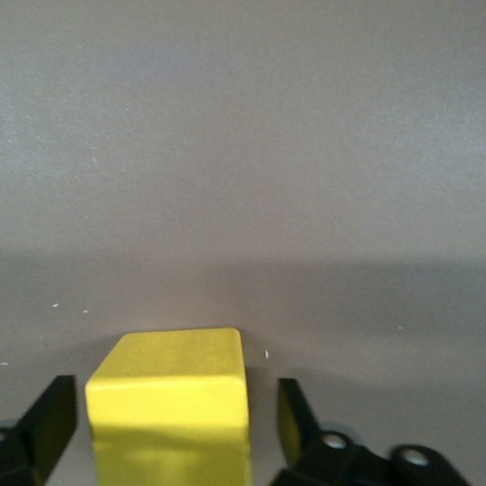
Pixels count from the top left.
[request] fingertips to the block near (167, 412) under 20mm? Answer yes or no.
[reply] no
